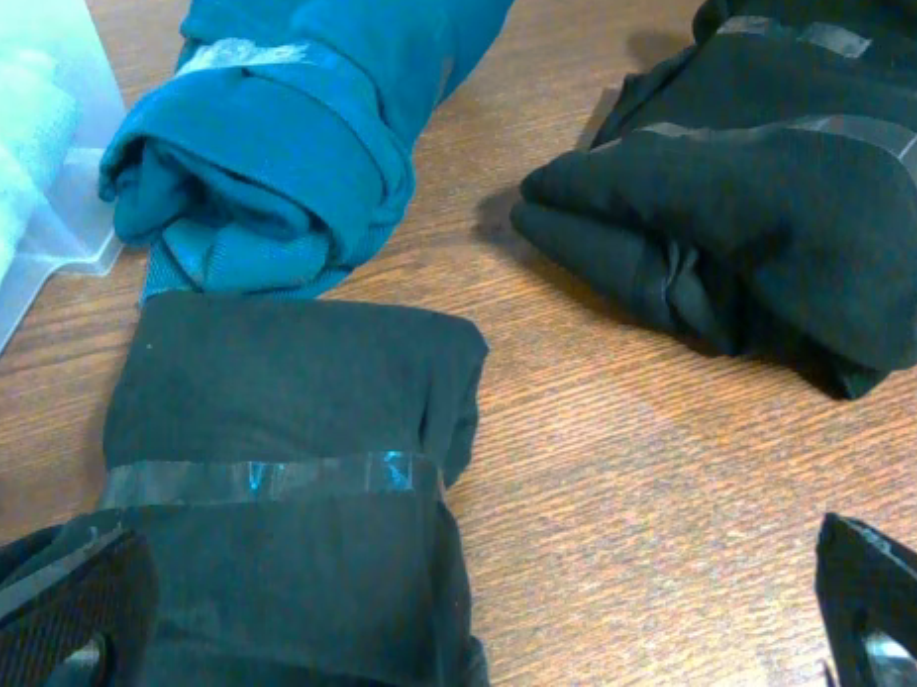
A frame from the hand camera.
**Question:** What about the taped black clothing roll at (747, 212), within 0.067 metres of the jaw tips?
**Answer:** No.

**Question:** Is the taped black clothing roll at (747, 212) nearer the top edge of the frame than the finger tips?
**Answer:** Yes.

